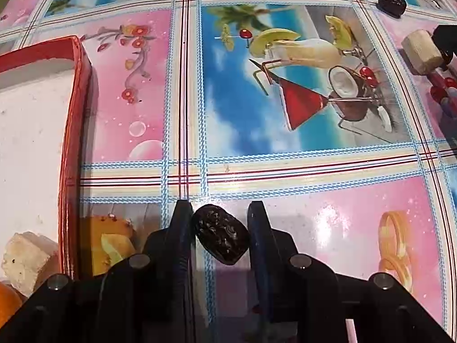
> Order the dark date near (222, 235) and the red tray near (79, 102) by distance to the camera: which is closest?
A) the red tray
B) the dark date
B
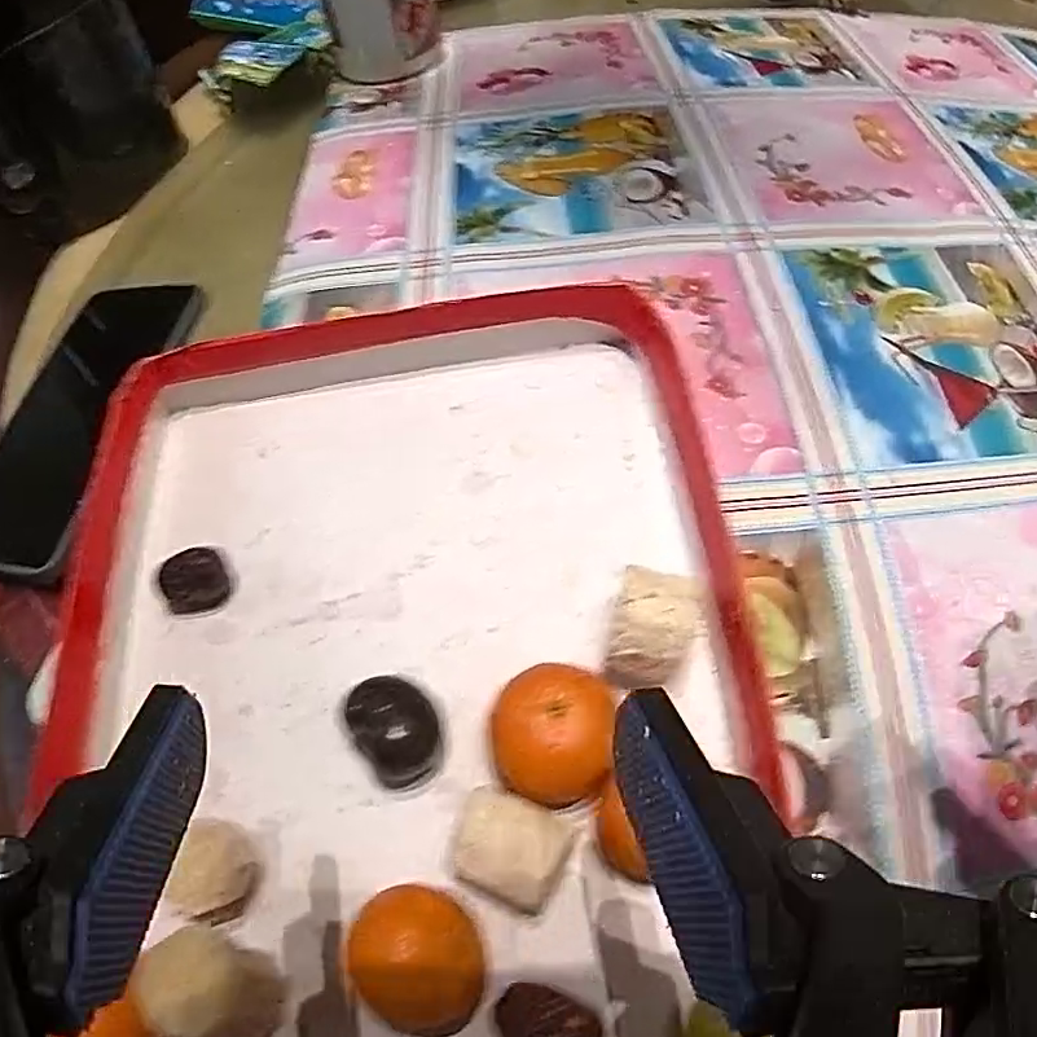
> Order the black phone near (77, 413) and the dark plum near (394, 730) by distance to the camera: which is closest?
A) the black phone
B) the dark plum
B
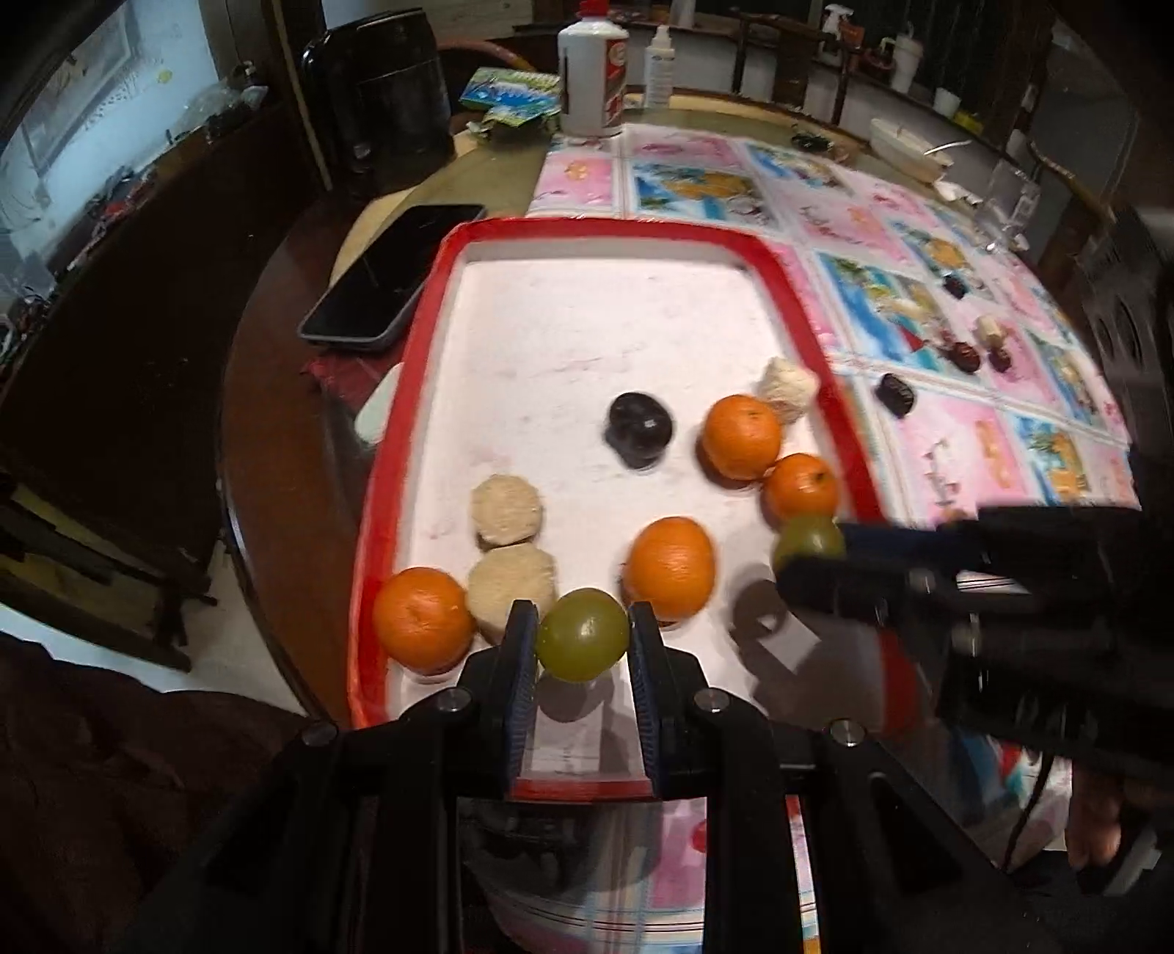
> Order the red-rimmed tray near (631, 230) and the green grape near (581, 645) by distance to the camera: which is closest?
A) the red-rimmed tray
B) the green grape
B
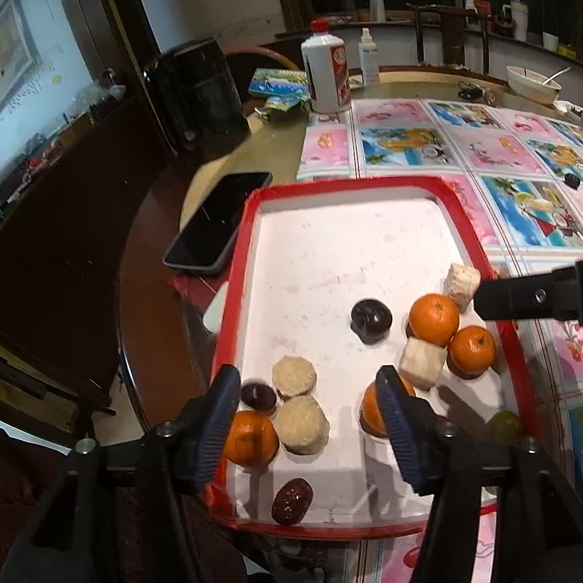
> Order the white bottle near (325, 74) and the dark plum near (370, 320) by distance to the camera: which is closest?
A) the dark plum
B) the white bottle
A
